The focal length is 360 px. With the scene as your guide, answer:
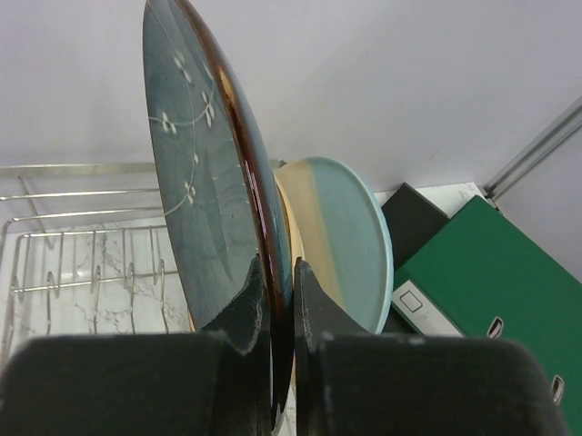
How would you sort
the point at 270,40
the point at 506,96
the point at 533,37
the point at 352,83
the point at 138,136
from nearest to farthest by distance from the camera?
the point at 270,40 < the point at 138,136 < the point at 352,83 < the point at 533,37 < the point at 506,96

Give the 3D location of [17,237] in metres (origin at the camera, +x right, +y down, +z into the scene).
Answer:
(-0.302, 0.021, 0.391)

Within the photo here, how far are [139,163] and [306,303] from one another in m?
0.317

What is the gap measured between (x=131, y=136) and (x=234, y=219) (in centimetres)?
22.0

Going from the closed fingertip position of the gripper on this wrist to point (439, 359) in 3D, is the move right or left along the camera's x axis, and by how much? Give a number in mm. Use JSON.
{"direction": "right", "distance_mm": 16}

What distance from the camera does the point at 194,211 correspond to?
0.706 ft

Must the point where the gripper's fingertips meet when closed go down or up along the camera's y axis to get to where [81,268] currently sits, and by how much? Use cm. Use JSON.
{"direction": "down", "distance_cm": 3.4}

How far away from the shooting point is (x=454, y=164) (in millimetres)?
581

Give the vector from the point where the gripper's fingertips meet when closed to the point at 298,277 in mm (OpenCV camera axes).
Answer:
(5, -1, -29)

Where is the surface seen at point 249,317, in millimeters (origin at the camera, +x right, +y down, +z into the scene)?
(-10, 24, 87)

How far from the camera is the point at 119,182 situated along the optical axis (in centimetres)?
37.4

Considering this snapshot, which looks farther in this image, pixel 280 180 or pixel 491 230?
pixel 491 230

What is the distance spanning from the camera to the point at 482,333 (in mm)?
382

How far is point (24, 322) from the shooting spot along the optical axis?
34.7 cm

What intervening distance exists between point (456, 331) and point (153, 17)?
0.398m

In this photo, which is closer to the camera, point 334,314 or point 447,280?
point 334,314

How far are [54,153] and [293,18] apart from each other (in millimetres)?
244

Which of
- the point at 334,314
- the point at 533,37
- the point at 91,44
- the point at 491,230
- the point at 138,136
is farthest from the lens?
the point at 491,230

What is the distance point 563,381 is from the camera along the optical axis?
37.7 centimetres

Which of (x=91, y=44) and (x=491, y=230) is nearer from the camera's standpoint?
(x=91, y=44)

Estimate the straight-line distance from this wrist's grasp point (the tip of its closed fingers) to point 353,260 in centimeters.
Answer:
14.0

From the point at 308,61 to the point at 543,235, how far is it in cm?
55.4

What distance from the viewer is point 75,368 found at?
3.3 cm

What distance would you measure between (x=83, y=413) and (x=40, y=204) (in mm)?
413

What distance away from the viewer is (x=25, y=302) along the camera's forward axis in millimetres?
358

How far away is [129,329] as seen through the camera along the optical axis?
1.207 feet

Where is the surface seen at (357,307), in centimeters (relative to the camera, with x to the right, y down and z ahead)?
(5.2, 6.7, 26.9)
